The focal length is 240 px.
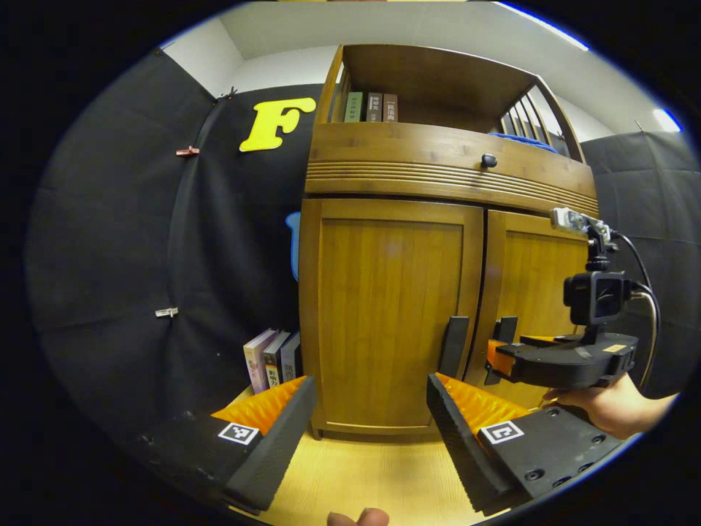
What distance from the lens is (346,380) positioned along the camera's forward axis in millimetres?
368

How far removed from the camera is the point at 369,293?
34.5cm

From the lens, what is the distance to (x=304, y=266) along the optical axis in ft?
1.13

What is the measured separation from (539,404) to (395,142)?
28.13 inches

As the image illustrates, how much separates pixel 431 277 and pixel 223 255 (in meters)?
0.76

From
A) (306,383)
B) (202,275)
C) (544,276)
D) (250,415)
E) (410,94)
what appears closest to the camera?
(250,415)

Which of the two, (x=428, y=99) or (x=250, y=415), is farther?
(x=428, y=99)

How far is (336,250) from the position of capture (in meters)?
0.34

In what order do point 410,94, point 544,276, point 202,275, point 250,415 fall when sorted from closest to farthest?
point 250,415 → point 544,276 → point 410,94 → point 202,275

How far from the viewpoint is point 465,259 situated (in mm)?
322

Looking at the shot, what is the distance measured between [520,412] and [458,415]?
3.2 centimetres

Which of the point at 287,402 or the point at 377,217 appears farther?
the point at 377,217

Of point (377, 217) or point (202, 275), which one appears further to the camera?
point (202, 275)

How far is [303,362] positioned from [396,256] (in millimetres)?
257

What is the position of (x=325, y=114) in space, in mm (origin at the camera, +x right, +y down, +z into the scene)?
(-56, -327, 366)

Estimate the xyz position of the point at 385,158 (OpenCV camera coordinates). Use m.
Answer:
(0.050, -0.183, 0.323)

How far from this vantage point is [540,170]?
27.9 cm

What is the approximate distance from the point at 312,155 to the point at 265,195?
1.710 feet

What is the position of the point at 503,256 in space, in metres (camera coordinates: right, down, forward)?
(0.238, -0.014, 0.309)

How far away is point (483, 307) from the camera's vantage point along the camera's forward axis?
1.052 feet

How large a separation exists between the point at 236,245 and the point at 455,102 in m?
1.01

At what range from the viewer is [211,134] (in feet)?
2.41

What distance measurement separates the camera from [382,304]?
0.34 meters
